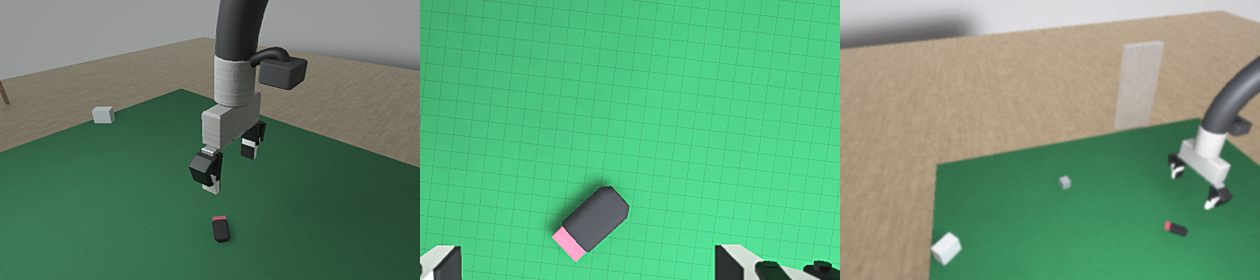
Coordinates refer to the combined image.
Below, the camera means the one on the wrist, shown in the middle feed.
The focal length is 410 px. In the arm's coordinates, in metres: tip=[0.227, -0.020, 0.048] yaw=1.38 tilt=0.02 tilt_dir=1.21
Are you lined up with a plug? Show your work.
Plug: at (591, 222)
Where the gripper would land: (583, 197)
Error right in the image ≈ 0.005 m
Error up in the image ≈ -0.013 m
Image right, in the arm's axes = (cos(yaw), sin(yaw)) = (cos(1.38), sin(1.38)) = (0.190, 0.982)
Image up, in the arm's axes = (-sin(yaw), cos(yaw)) = (-0.982, 0.190)
Move = error right × image right + error up × image up = 0.005 × (0.190, 0.982) + (-0.013) × (-0.982, 0.190) = (0.014, 0.002) m
Goal = tip + move = (0.227, -0.020) + (0.014, 0.002) = (0.241, -0.018) m
Length of the move = √(0.014² + 0.002²) = 0.014 m
Lined up (within 0.02 m)? 0.014 < 0.02, so yes
